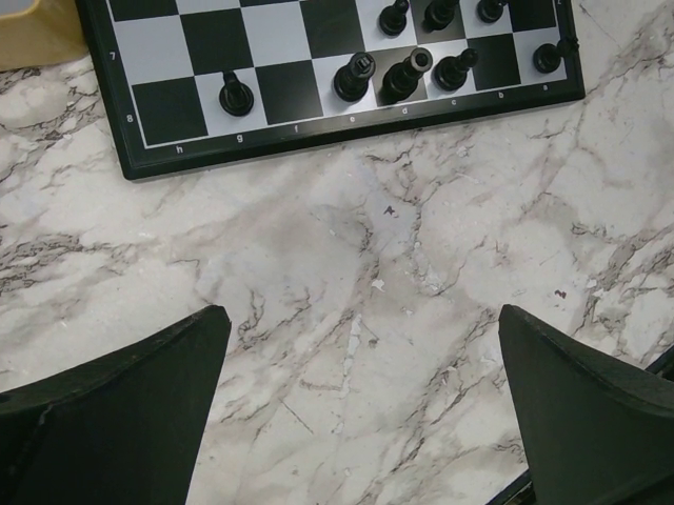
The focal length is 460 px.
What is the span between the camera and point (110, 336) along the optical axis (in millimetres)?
269

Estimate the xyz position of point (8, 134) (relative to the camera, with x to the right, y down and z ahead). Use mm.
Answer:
(-170, -62, 256)

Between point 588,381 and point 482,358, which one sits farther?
point 482,358

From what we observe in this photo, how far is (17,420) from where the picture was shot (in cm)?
6.8

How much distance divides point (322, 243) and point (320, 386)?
8.9 cm

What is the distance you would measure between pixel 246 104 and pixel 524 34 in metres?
0.17

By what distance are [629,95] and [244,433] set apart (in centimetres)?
34.5

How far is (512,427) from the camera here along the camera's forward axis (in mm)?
307

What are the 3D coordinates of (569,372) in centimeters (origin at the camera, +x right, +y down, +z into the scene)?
(4.8, 2.5, 9.0)

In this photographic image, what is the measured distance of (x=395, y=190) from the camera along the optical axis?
0.28 m

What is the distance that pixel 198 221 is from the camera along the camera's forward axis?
271 mm

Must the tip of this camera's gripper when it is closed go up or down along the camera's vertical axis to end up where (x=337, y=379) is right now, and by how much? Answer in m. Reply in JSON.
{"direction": "down", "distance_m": 0.059}

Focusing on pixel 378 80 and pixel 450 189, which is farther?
pixel 450 189

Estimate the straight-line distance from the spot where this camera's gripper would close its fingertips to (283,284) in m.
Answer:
0.14

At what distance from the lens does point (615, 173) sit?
305 mm

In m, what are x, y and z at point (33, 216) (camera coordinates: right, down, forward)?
(-0.161, -0.019, 0.260)

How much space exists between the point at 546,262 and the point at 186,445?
0.26 meters

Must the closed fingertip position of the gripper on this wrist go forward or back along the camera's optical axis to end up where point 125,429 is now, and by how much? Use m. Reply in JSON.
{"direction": "back", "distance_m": 0.056}

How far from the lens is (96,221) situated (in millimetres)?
264

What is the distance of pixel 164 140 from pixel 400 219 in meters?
0.14

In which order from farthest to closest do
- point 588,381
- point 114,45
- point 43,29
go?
point 114,45 > point 43,29 > point 588,381

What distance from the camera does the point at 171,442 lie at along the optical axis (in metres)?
0.11

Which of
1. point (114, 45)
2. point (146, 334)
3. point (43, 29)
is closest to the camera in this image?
point (43, 29)

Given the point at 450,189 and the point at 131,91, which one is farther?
the point at 450,189

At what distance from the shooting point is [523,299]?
30.2 centimetres

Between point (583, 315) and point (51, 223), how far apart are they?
339mm

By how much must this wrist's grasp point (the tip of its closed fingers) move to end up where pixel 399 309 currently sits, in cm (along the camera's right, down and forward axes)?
(3.2, 1.6, 14.2)
